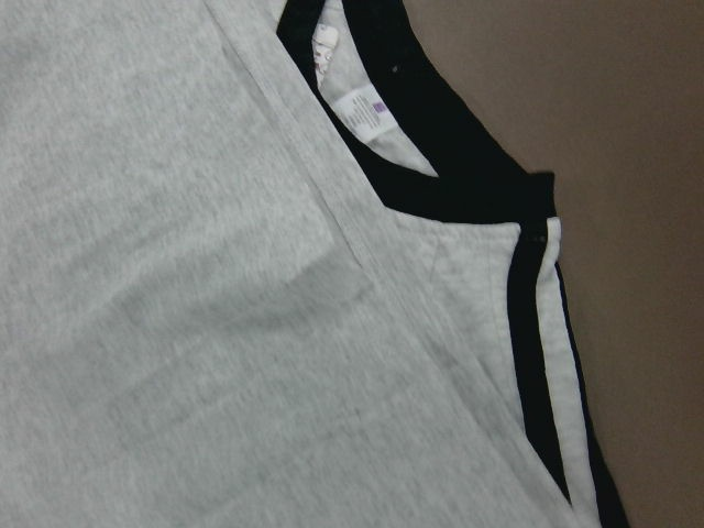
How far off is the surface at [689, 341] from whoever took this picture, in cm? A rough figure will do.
Around 20 cm
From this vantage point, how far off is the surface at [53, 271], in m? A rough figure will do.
Around 0.24 m
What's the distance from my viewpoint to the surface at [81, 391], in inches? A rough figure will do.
Around 9 in
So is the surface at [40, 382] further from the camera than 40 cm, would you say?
Nope
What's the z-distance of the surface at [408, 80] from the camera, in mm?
Around 236 mm
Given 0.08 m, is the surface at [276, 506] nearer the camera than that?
Nope
